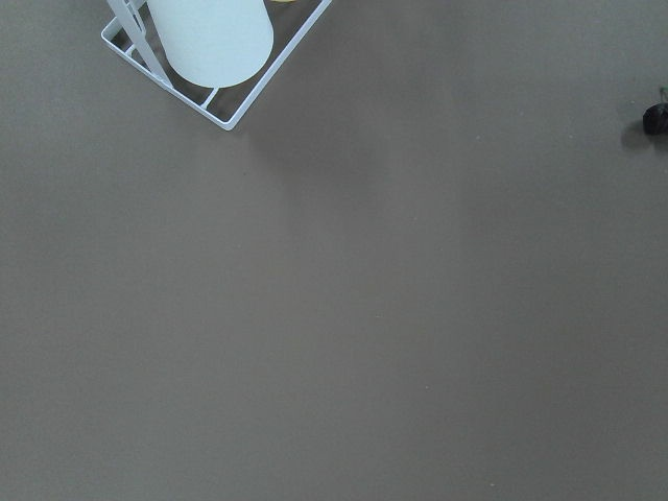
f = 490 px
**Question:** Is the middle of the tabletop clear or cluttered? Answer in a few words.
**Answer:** Clear, nothing on it.

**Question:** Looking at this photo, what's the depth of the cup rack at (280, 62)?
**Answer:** 425 millimeters

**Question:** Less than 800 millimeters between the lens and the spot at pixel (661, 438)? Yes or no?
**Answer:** yes

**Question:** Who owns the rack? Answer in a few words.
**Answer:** Can't tell from the photo.

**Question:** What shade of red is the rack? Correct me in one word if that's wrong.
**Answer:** White

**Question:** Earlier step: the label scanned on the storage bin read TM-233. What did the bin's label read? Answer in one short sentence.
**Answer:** The bin's label read TM-233.

